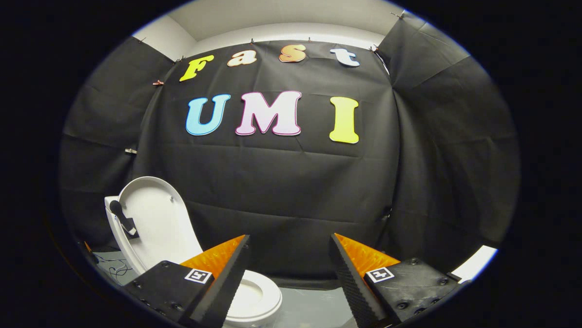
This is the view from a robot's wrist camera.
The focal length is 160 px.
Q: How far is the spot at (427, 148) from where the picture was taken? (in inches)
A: 23.9 in.
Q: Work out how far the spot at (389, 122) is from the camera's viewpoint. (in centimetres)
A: 80.7 cm.
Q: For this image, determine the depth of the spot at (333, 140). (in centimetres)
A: 81.4 cm.
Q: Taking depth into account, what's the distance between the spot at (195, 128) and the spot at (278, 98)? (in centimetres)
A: 57.4 cm.
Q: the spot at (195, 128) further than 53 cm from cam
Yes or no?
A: Yes.
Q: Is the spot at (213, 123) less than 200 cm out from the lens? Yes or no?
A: Yes.
